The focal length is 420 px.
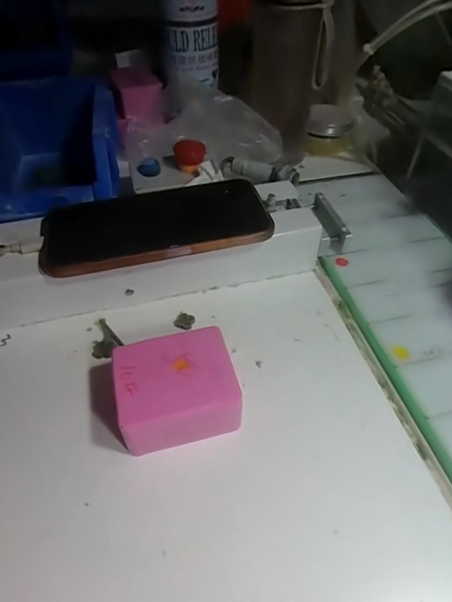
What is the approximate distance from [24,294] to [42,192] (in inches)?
4.61

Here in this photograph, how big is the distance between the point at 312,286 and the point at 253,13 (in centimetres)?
30.0

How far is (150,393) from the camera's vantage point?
0.764ft

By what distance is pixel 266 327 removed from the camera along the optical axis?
0.32m

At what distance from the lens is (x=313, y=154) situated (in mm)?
516

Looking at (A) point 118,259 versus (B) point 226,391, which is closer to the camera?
(B) point 226,391

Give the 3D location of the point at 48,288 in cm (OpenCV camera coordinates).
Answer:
(-12.3, -0.9, 29.2)

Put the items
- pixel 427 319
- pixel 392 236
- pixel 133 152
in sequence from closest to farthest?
1. pixel 427 319
2. pixel 392 236
3. pixel 133 152

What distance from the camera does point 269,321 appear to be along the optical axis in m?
0.32

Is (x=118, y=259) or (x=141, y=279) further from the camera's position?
(x=141, y=279)

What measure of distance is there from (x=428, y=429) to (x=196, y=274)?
187 mm

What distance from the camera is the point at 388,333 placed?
299mm

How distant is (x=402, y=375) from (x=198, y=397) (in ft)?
0.46

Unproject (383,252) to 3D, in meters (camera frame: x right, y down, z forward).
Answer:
(0.134, -0.041, 0.358)

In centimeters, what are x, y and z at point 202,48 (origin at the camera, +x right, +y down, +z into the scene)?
(-2.5, -26.6, 44.4)

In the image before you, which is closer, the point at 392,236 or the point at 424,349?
the point at 424,349

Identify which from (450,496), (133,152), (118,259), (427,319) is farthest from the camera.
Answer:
(133,152)

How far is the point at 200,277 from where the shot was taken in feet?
1.07

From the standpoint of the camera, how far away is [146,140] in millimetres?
445

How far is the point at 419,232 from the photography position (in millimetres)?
376

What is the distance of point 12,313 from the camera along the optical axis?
11.87 inches

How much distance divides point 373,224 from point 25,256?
0.29 metres

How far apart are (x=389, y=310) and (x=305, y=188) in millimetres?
170
